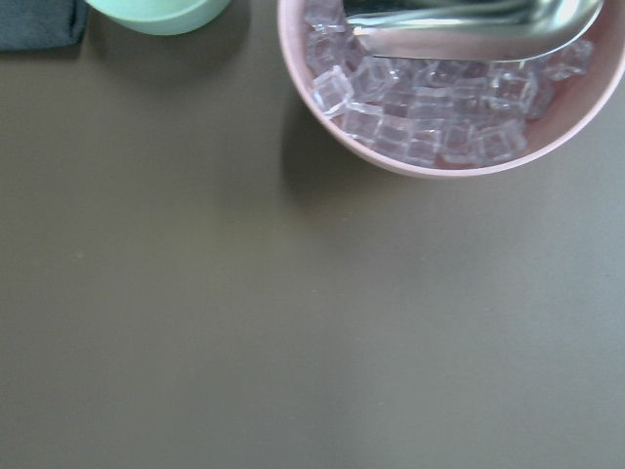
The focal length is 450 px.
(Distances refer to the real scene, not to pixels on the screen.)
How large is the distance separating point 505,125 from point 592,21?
71 millimetres

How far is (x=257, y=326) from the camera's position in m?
0.337

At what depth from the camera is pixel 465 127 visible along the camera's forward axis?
29.2 centimetres

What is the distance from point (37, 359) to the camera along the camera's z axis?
1.136ft

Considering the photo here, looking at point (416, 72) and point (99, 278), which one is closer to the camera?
point (416, 72)

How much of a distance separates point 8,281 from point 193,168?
17.2cm

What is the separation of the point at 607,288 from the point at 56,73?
18.08 inches

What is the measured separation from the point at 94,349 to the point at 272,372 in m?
0.139

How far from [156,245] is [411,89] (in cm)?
21.9

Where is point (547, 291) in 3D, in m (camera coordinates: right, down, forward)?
(0.169, 0.042, 0.326)

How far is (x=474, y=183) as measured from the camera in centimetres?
33.8

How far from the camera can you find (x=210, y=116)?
1.175ft

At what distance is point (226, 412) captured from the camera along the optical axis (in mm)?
332

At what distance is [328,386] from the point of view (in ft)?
1.080

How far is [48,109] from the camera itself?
368 mm

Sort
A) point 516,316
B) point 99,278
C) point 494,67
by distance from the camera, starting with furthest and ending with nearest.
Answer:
point 99,278, point 516,316, point 494,67

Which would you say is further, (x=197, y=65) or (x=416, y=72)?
(x=197, y=65)

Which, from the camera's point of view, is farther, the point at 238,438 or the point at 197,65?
the point at 197,65

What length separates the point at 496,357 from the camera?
0.323 meters

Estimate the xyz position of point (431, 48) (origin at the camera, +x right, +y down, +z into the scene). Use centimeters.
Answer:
(7.3, -11.4, 28.0)

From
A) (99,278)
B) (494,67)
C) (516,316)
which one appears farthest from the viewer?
(99,278)

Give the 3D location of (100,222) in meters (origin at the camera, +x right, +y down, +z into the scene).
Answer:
(-0.168, -0.008, 0.355)

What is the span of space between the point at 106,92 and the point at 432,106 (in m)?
0.258
